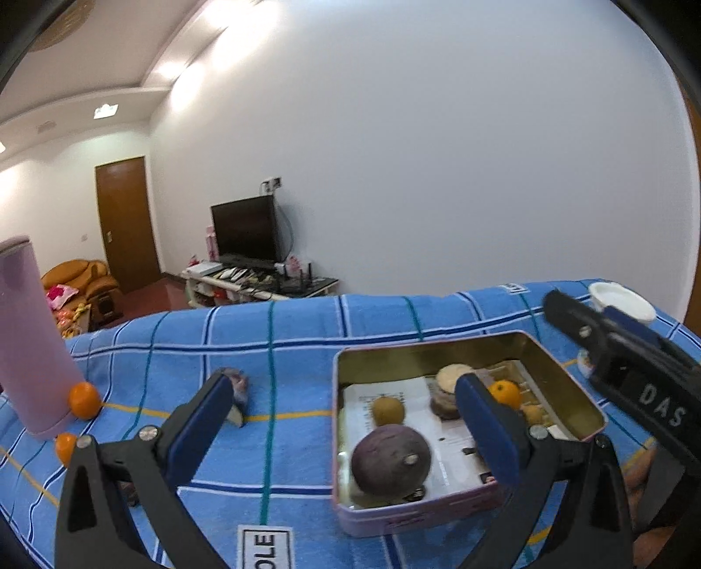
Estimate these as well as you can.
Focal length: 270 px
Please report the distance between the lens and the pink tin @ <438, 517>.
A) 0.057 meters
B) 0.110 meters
B) 0.110 meters
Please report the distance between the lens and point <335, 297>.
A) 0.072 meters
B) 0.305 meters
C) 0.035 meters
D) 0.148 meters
B) 0.305 meters
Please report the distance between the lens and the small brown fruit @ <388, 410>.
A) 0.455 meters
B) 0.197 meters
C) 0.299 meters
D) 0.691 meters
B) 0.197 meters
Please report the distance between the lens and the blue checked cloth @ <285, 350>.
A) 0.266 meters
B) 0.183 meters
A) 0.266 meters
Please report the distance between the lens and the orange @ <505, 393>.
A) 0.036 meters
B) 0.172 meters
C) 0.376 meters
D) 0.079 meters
B) 0.172 meters
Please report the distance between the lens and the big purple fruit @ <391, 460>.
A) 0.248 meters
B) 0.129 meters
B) 0.129 meters
